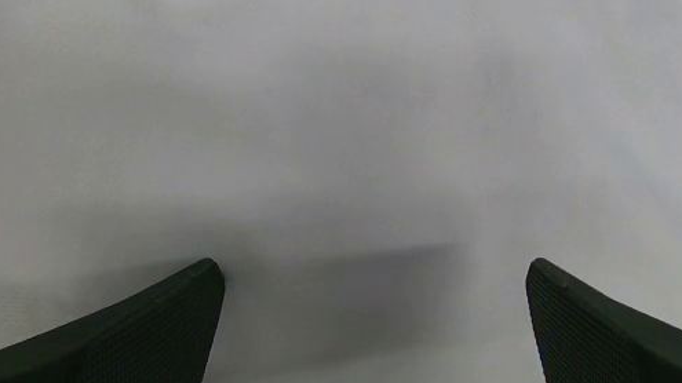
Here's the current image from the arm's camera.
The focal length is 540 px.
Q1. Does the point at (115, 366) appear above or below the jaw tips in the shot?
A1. Below.

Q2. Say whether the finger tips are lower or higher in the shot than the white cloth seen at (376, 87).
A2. Lower.

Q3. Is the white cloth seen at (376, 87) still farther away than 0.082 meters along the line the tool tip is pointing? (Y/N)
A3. N.

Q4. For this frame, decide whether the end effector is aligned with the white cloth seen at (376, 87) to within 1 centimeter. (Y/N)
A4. N.

